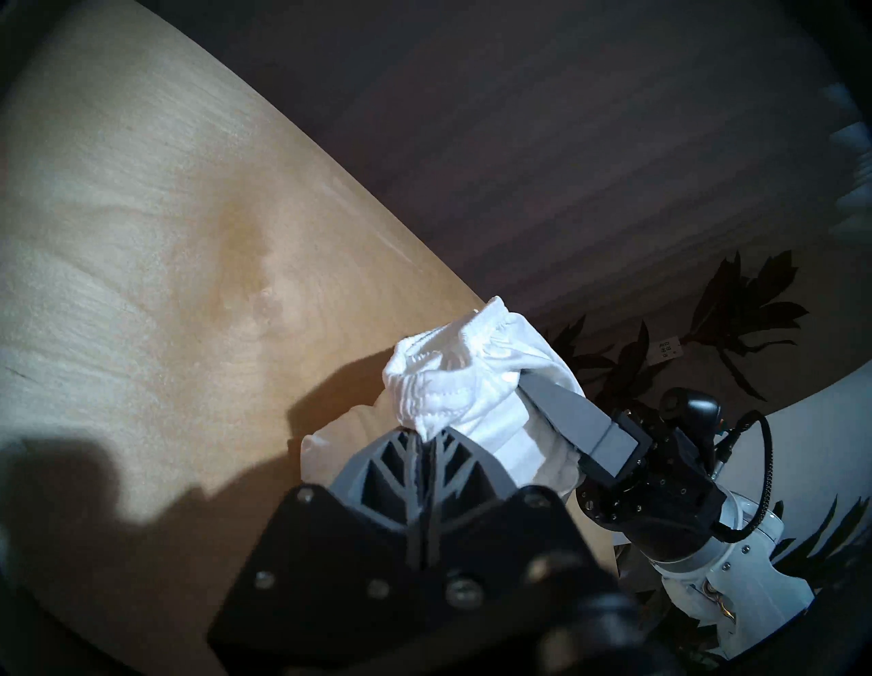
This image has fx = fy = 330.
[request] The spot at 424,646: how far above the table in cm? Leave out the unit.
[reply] 10.3
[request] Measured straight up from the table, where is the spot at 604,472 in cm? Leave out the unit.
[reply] 10.5
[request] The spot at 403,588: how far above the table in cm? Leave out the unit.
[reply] 9.6
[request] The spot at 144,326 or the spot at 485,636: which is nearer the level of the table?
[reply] spot at 144,326
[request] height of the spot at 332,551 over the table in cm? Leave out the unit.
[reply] 8.0
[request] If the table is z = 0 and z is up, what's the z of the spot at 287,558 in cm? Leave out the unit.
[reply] 7.4
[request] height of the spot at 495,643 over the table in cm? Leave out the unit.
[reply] 11.2
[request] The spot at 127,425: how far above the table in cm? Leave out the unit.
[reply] 0.0
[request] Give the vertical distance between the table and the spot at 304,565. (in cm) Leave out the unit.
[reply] 7.8
